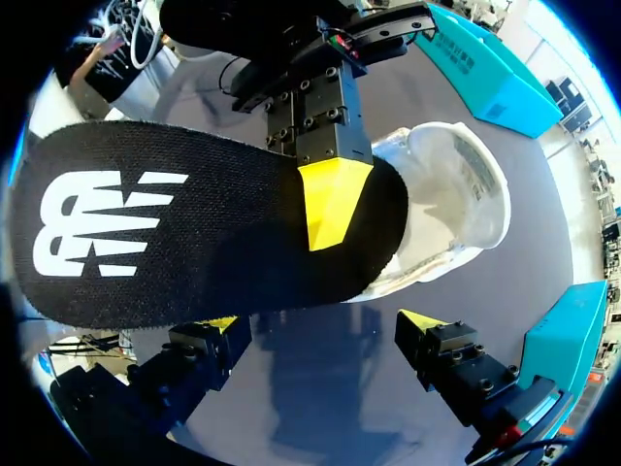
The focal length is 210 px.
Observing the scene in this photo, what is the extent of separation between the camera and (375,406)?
0.592 feet

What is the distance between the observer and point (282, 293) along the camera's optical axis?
0.07m

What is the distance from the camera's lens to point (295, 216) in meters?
0.07

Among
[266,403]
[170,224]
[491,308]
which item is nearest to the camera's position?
[170,224]

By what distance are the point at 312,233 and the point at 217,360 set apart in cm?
6.6

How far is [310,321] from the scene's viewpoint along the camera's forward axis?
0.654 ft

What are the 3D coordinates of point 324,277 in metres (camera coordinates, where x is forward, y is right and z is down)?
(0.089, 0.000, 0.017)

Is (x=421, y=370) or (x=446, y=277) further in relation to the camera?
(x=446, y=277)

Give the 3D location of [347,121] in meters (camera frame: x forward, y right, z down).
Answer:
(0.066, 0.009, -0.043)

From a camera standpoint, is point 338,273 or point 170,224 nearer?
point 170,224

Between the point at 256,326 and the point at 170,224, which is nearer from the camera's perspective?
the point at 170,224

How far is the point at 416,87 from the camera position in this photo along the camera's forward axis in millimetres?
266

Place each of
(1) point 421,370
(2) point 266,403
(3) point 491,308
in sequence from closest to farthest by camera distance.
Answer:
1. (1) point 421,370
2. (2) point 266,403
3. (3) point 491,308

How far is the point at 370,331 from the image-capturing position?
198 millimetres

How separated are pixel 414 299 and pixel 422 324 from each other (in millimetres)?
139

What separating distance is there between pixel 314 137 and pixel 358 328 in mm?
190

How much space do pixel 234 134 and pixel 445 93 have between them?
0.39 metres

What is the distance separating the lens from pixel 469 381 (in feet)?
0.13

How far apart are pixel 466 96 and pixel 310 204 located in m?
0.43

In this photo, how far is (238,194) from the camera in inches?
2.27

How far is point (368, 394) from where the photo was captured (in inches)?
7.24

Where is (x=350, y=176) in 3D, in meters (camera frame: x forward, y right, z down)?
(0.071, 0.010, -0.022)

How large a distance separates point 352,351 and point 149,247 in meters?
0.21
